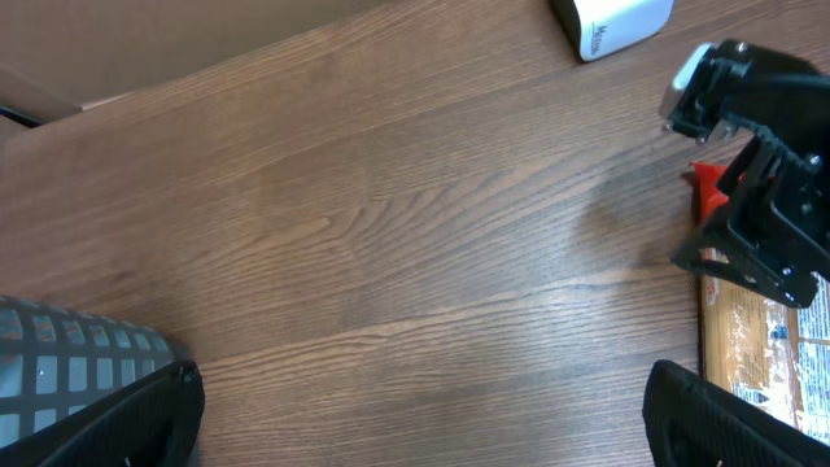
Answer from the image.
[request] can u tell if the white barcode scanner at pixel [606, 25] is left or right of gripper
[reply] right
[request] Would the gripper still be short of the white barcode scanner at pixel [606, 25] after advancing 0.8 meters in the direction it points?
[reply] no
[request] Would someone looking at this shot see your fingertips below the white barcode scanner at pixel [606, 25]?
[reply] yes
